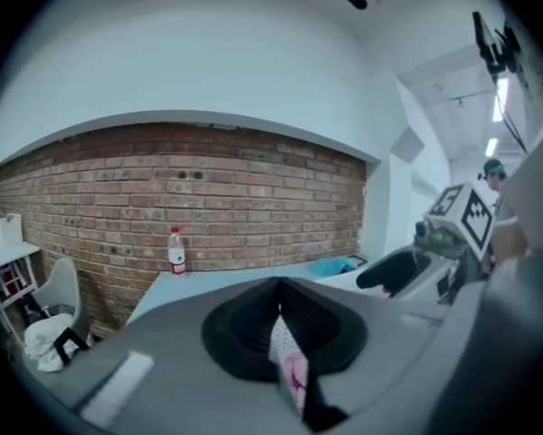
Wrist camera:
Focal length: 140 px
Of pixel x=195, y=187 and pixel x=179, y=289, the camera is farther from pixel x=195, y=187.
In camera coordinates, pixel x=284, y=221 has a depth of 27.3 in.
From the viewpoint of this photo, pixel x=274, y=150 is 24.8 in away.
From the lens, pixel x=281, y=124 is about 19.4 in away.
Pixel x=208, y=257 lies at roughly 23.4 in from the camera.
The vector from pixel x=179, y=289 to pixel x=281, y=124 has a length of 30.7 in.
